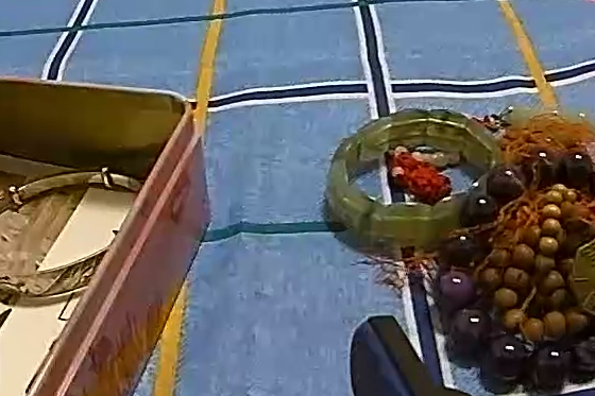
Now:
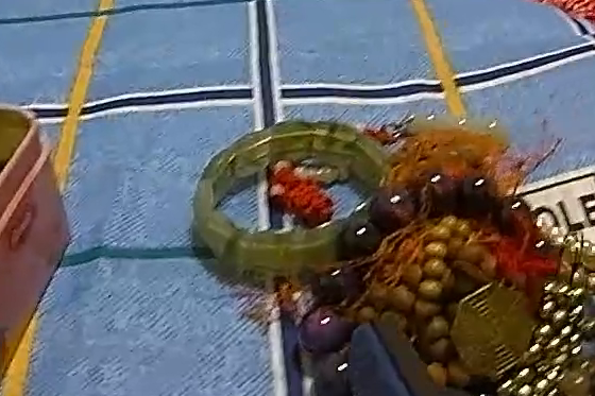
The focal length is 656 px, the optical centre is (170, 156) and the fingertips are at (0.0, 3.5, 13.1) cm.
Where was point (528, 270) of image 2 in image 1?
out of view
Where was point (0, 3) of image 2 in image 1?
[115, 8]
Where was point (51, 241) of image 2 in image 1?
[198, 217]
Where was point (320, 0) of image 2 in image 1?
[419, 5]
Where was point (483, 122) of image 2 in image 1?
[574, 113]
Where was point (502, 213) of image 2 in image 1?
out of view
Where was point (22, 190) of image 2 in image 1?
[181, 165]
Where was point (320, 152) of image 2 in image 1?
[433, 138]
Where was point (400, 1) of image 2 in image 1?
[490, 6]
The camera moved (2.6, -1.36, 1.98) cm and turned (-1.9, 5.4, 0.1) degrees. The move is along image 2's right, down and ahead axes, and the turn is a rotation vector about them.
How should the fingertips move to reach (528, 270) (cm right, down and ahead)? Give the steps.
Match in image 1: out of view, so can't triangulate
Depth ~ 15.3 cm
Right of the camera ~ 9.4 cm
Down from the camera ~ 3.0 cm
Offset = (right, down, depth) - fingertips = (9.4, 3.0, 15.3) - (0.0, 3.5, 13.1) = (9.4, -0.5, 2.2) cm
Would the fingertips close on that exact spot? no
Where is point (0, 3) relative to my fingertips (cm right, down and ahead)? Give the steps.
Match in image 1: (115, 8)
Lens distortion: too large to triangulate
Depth ~ 34.1 cm
Right of the camera ~ -9.3 cm
Down from the camera ~ -8.3 cm
Offset = (right, down, depth) - fingertips = (-9.3, -8.3, 34.1) - (0.0, 3.5, 13.1) = (-9.3, -11.8, 21.0) cm
Would the fingertips close on that exact spot? no
